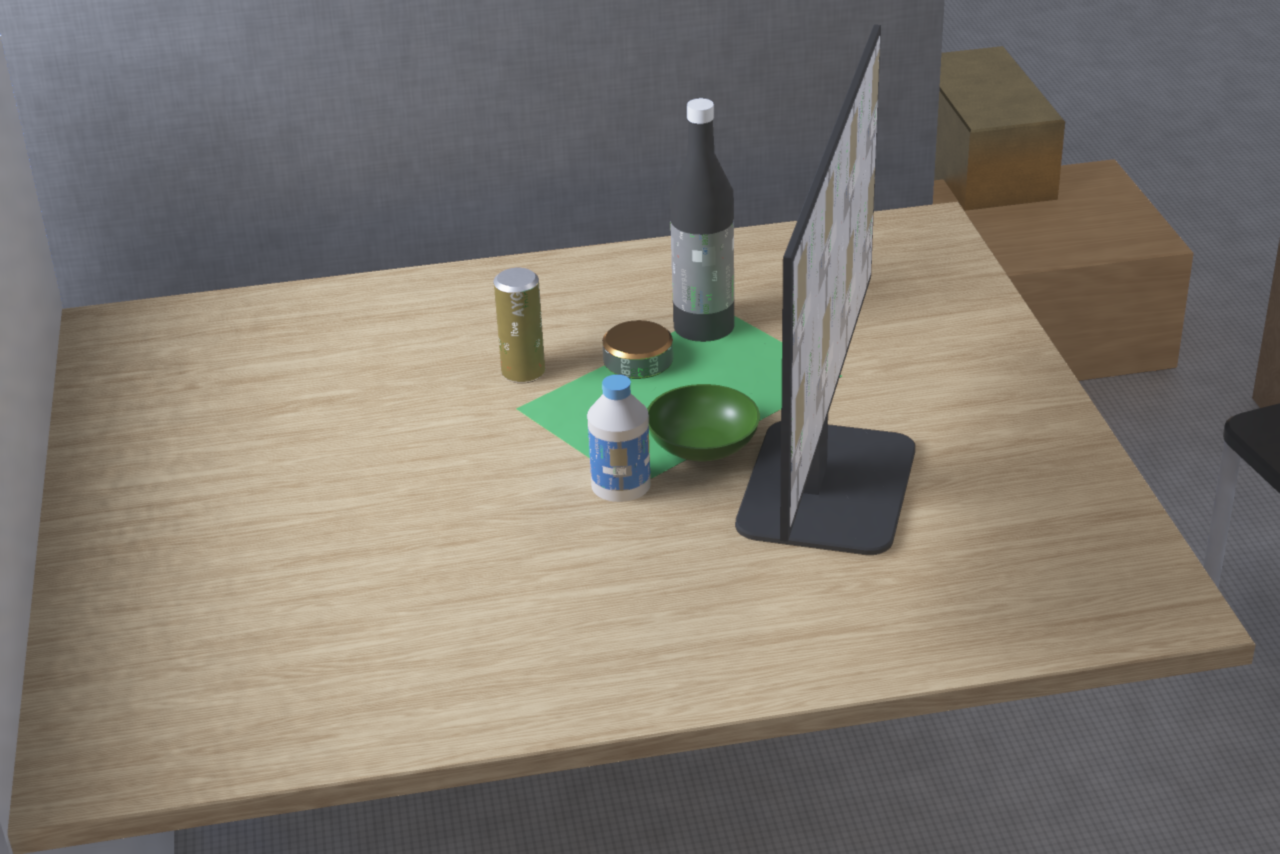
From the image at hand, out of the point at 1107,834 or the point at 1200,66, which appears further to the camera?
the point at 1200,66

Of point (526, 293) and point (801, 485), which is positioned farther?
point (526, 293)

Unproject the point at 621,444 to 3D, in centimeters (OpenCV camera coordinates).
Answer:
(-2.0, 1.9, 213.9)

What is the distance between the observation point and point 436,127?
266.6 cm

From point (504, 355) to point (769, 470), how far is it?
369mm

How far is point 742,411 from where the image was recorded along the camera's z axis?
228.0cm

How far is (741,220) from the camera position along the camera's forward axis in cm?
283.3

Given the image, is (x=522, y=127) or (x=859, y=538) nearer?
(x=859, y=538)

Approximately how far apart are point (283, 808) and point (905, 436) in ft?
2.70

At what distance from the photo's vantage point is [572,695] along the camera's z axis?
193.0cm

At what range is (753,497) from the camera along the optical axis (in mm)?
2166

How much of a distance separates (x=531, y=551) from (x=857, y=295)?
46.3cm

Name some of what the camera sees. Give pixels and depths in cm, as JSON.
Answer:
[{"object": "bottle", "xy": [702, 236], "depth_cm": 236.2}, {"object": "can", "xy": [637, 349], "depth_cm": 237.1}]

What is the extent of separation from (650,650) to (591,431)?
28.3 centimetres

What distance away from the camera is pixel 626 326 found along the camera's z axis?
2.42 m

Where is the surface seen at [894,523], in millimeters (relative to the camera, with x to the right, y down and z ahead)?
(271, 103, 2120)

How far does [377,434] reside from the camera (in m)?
2.31

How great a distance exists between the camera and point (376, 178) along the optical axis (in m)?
2.69
